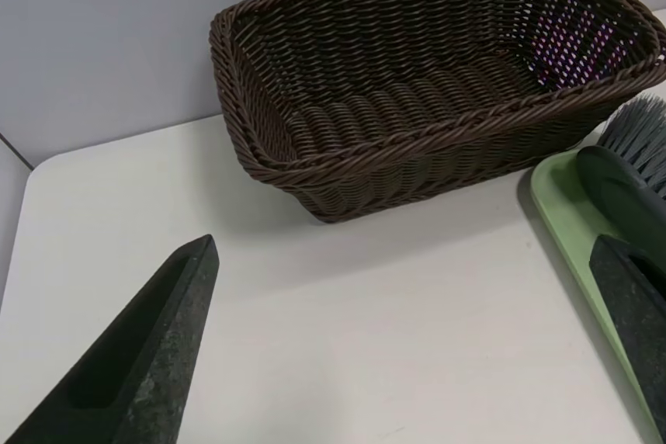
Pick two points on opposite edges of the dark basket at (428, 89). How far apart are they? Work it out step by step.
Real size ≈ 30.1 cm
Opposite edges: (227, 128), (651, 13)
Apparent size = √((651 - 227)² + (128 - 13)²) = 439 px
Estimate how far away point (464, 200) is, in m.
0.400
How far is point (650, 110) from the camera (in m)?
0.357
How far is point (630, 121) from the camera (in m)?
0.359
